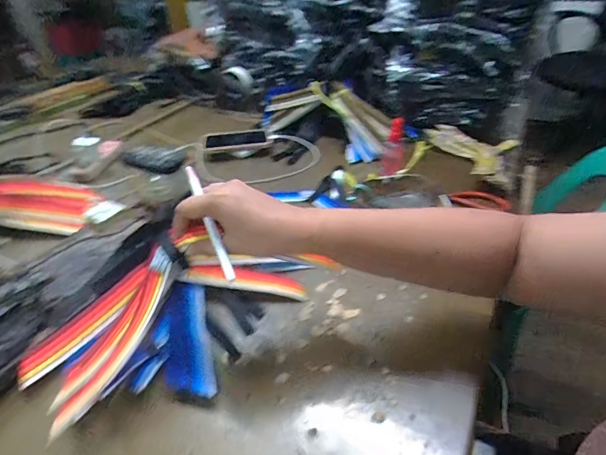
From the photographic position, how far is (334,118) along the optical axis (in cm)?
78.4

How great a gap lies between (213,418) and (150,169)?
0.358 m

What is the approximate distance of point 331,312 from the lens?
461 millimetres

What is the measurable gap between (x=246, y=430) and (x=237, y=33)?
36.80 inches

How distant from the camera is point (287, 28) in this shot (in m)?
0.894

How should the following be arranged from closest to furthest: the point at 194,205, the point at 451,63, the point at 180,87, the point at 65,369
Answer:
the point at 194,205, the point at 65,369, the point at 451,63, the point at 180,87

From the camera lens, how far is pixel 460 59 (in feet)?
2.251

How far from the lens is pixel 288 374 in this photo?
15.76 inches

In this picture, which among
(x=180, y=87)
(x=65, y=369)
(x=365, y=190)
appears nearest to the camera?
(x=65, y=369)

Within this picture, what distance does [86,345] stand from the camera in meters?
0.413

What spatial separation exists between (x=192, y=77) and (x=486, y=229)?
3.080 feet

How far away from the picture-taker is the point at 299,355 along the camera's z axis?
41.7 cm

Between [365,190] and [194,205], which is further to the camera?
[365,190]

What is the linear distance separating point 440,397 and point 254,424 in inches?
7.47

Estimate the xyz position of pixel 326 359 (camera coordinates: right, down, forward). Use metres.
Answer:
(0.027, 0.151, 0.413)

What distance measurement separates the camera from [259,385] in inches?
15.47

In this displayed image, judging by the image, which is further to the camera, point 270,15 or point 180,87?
point 180,87

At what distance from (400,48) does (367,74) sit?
0.325 feet

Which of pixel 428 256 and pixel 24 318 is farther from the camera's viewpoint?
pixel 24 318

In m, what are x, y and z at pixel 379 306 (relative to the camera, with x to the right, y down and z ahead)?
(0.098, 0.102, 0.461)

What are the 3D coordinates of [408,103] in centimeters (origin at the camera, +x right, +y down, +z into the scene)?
(23.6, -27.8, 80.9)

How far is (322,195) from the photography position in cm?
65.0

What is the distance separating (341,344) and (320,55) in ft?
2.366
